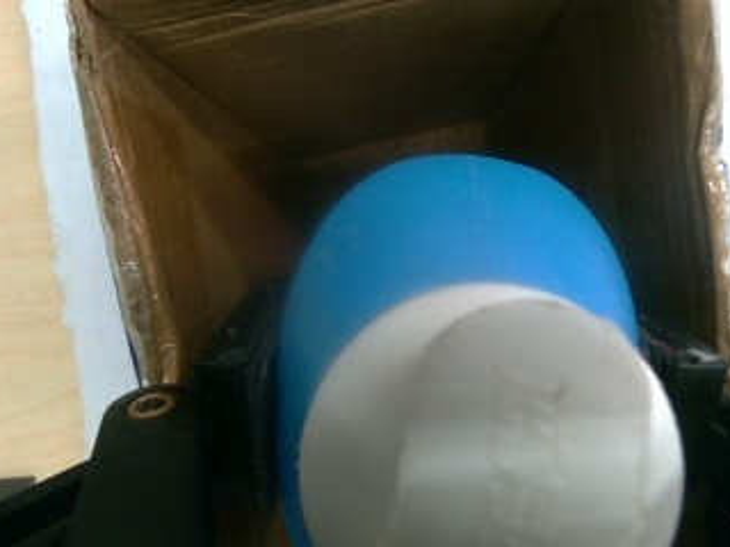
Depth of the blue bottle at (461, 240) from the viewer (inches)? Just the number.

2.7

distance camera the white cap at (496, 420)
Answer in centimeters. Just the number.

5.6

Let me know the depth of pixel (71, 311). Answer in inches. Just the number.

10.2

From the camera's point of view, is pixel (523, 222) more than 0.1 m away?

no

